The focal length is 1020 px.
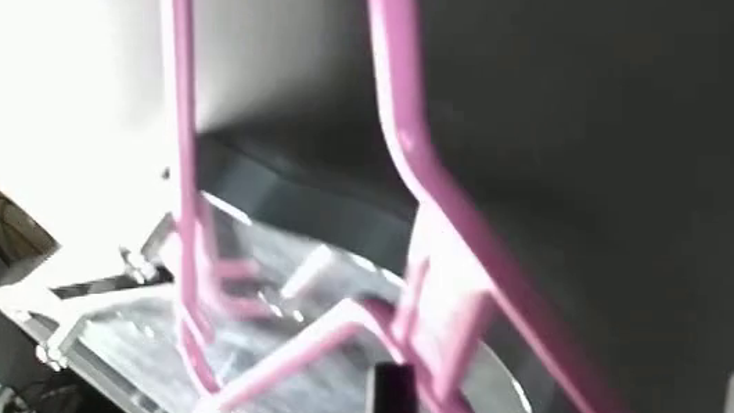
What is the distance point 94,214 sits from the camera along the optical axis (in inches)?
16.06

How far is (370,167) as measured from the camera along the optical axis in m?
0.297

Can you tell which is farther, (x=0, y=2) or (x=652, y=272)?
(x=0, y=2)

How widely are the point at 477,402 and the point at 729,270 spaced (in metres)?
0.112

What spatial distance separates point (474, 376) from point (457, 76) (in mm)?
116

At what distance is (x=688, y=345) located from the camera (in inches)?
11.48

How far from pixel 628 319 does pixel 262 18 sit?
0.441ft

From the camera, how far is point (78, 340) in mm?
479

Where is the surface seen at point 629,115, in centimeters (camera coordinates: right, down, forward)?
(6.0, -2.0, 23.5)

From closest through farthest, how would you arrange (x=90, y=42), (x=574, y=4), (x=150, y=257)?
(x=574, y=4), (x=90, y=42), (x=150, y=257)

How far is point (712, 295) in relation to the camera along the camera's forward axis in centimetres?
26.9

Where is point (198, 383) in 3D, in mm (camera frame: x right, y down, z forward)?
(-71, 75, 427)

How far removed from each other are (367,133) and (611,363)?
109mm

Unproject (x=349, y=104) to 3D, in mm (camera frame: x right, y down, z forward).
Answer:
(-5, -27, 280)

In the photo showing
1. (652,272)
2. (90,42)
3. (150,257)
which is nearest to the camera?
(652,272)

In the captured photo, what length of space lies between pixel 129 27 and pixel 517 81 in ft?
0.397

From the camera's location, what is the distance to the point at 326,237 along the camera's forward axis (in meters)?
0.302

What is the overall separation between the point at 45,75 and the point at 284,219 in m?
0.101

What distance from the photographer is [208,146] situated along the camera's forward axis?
32.5cm

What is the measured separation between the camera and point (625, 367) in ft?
1.036

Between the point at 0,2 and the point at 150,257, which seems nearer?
the point at 0,2

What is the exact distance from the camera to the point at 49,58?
336mm

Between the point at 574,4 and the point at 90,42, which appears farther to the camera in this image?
the point at 90,42
